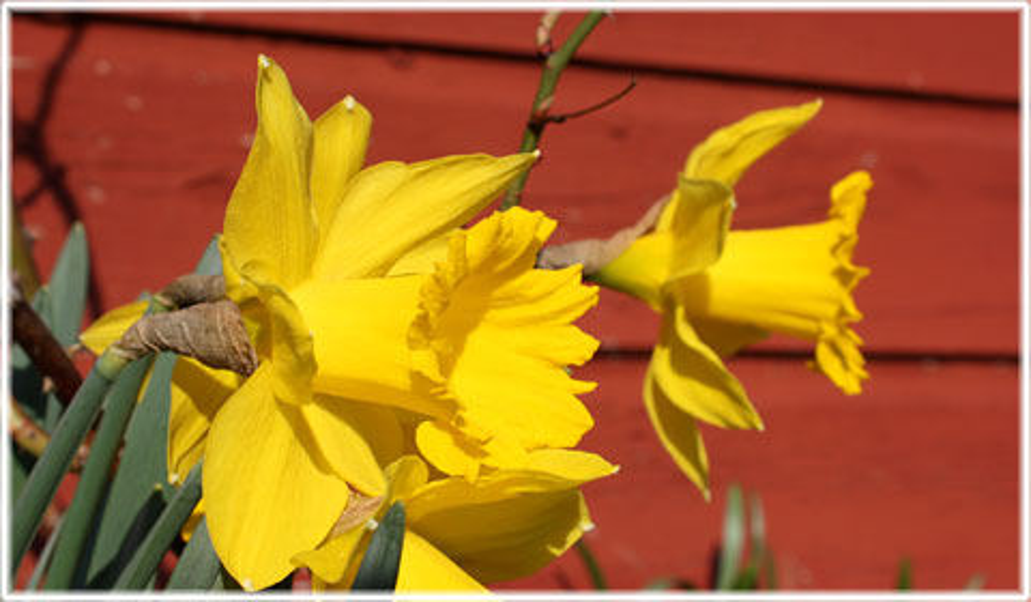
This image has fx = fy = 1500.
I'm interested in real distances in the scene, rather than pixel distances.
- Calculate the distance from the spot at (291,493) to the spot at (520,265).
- They're about 5.8 cm apart.
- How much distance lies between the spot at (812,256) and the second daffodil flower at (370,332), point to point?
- Best guess: 12.9 cm.
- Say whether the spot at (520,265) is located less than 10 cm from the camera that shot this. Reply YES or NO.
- NO.
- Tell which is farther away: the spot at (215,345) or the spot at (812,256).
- The spot at (812,256) sits farther back.
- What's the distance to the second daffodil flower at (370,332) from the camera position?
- Roughly 26.5 cm from the viewpoint.
